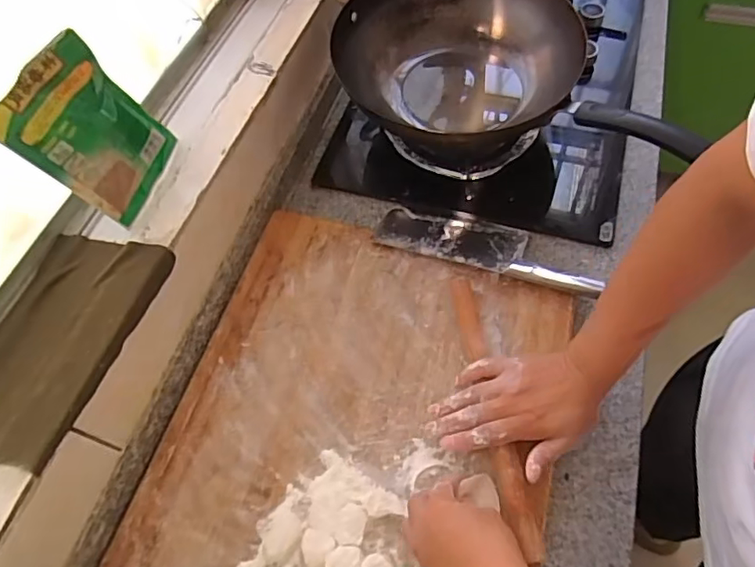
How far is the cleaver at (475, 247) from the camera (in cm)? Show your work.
Opposite edges: (376, 225), (604, 284)
Actual span ≈ 29.4 cm
Apparent span = √((604 - 376)² + (284 - 225)²) = 236 px
Focal length ≈ 570 px
Depth = focal length × actual span / apparent span = 570 × 29.4 / 236 = 71.0 cm
